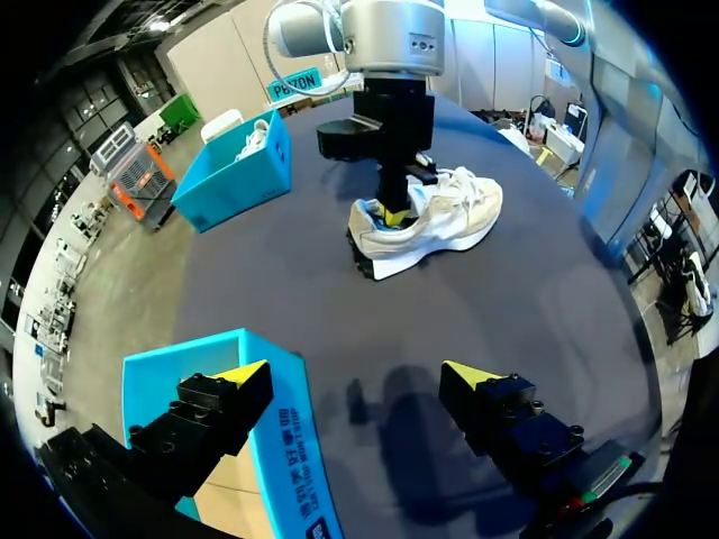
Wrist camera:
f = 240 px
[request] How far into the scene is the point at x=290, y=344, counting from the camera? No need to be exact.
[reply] 14 inches
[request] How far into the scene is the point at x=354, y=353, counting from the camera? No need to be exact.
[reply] 13 inches
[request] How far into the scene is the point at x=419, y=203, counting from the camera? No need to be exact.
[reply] 12 inches
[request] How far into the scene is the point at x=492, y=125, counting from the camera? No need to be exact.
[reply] 73 inches
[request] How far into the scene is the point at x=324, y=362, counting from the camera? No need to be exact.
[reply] 13 inches
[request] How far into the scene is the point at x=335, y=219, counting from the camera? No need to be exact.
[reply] 18 inches
